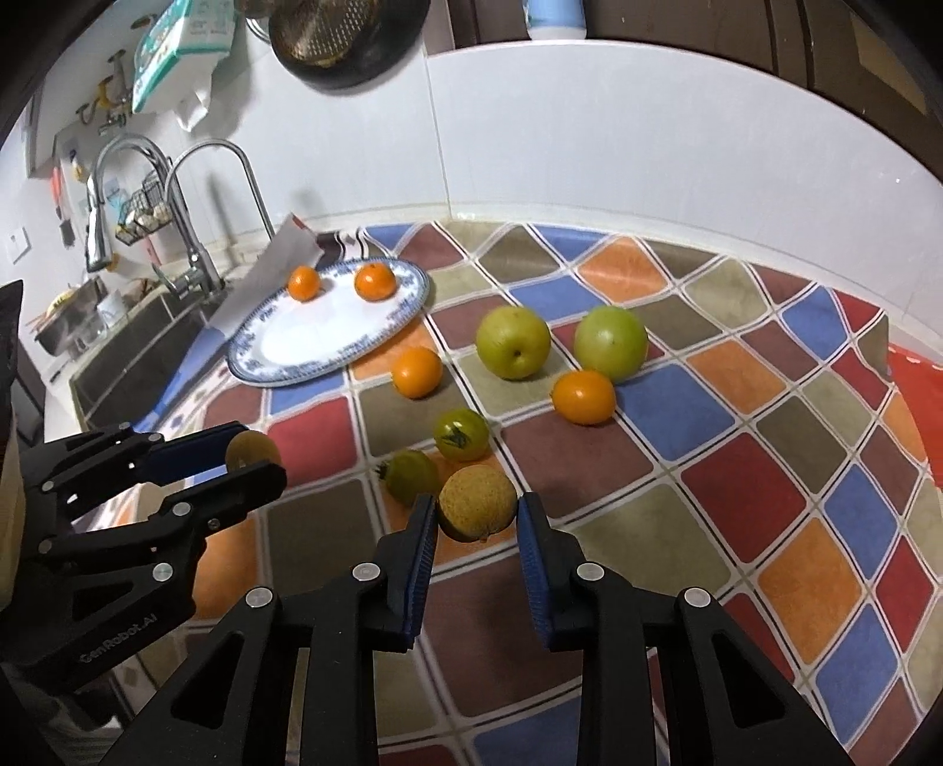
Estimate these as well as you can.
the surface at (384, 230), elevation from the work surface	1.5 in.
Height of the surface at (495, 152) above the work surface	4.7 in.
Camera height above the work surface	6.7 in.
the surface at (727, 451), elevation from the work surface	0.0 in.
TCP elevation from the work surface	2.0 in.
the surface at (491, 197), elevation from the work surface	2.6 in.
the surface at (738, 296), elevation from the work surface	0.6 in.
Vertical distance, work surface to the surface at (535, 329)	1.5 in.
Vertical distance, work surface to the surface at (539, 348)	1.1 in.
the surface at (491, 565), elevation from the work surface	0.0 in.
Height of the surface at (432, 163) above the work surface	4.4 in.
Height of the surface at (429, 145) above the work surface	5.3 in.
